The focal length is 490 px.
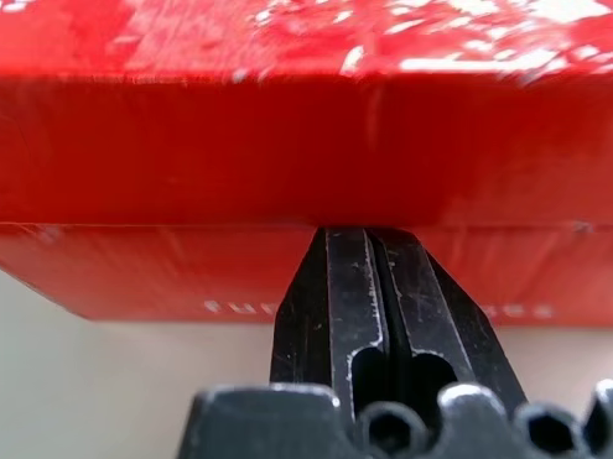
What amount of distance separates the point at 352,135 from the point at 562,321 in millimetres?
88

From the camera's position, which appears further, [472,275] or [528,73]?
[472,275]

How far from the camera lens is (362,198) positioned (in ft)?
0.257

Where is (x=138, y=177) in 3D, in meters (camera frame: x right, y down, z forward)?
(-0.027, -0.008, 0.078)

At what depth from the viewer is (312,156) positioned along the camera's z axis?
72 mm

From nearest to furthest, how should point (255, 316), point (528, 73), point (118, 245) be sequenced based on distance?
point (528, 73) < point (118, 245) < point (255, 316)

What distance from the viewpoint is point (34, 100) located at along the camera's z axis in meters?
0.068

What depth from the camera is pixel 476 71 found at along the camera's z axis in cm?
6.1

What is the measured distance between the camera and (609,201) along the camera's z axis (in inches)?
3.06

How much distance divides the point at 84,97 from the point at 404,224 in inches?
2.07

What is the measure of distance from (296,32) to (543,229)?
5.5cm

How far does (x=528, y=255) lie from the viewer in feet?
0.311

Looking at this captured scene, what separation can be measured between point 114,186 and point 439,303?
54 mm

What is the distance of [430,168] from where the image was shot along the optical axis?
0.239ft

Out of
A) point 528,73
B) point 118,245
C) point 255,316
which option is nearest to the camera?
point 528,73

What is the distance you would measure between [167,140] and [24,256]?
0.059 metres

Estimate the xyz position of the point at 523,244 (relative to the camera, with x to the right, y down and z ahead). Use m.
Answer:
(0.041, 0.003, 0.091)

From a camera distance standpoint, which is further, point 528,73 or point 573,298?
point 573,298

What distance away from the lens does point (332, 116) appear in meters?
0.066

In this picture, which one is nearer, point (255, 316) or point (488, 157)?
point (488, 157)

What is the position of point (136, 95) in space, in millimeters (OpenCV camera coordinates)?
(-23, -18, 65)

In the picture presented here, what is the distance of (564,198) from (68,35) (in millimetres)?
80

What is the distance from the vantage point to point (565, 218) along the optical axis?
0.082 metres
